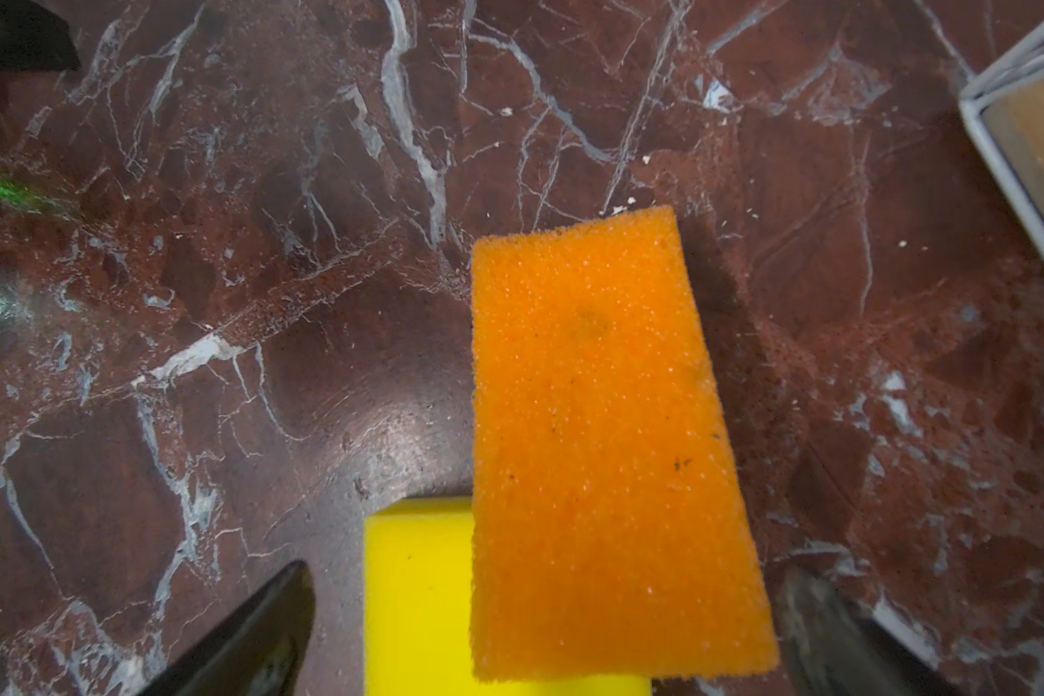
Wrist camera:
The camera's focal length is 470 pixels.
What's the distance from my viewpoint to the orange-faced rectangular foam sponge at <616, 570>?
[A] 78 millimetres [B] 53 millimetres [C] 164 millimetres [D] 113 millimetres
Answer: D
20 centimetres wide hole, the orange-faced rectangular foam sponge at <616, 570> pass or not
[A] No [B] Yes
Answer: B
